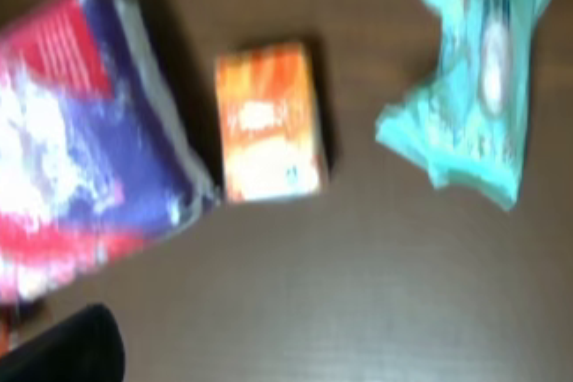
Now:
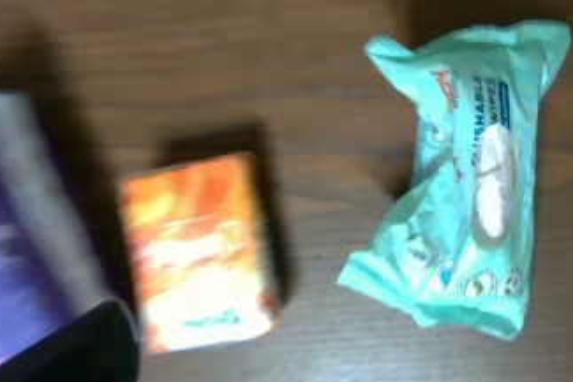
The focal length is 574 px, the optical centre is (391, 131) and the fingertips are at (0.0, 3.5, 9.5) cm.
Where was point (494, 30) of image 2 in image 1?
out of view
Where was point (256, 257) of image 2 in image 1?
[311, 130]
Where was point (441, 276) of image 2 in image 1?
[453, 140]
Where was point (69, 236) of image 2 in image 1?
[170, 110]
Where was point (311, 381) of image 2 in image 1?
[351, 234]
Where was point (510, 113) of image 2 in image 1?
[510, 21]
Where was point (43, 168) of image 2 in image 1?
[152, 60]
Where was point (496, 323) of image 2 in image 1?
[495, 191]
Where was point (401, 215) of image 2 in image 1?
[425, 95]
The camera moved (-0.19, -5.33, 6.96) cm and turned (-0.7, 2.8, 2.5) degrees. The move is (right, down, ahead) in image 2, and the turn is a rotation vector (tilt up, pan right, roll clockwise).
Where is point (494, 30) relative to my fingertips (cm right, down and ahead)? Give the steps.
Match in image 1: out of view, so can't triangulate
Depth ≈ 22.0 cm
Right of the camera = (x − centre x) × depth / focal length = (494 − 391) × 22.0 / 574 = 3.9 cm
Down from the camera = (y − centre y) × depth / focal length = (30 − 131) × 22.0 / 574 = -3.9 cm
From the fingertips = (right, down, depth) − fingertips = (3.9, -3.9, 22.0) − (0.0, 3.5, 9.5) = (3.9, -7.4, 12.5) cm
Would closing now pinch that exact spot? no
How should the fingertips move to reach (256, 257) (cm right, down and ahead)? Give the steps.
Match in image 1: (311, 130)
Lens distortion: small
Corrected for the turn = (311, 130) rotated by (0.7, -2.8, -2.5) degrees = (282, 127)
Shift in y = 127 − 257 = -130 px
Pixels from centre = 127 − 131 = -4 px
Depth = (focal length × move down − pixels from centre × move ahead) / shift = (574 × (-5.33) − (-4) × 6.96) / (-130) = (-3059.42 − (-27.84)) / (-130) = -3031.58 / (-130) = 23.3 cm
Right of the camera = (x − centre x) × depth / focal length = (256 − 391) × 23.3 / 574 = -5.5 cm
Down from the camera = (y − centre y) × depth / focal length = (257 − 131) × 23.3 / 574 = 5.1 cm
From the fingertips = (right, down, depth) − fingertips = (-5.5, 5.1, 23.3) − (0.0, 3.5, 9.5) = (-5.5, 1.6, 13.8) cm
Would closing now pinch that exact spot? no
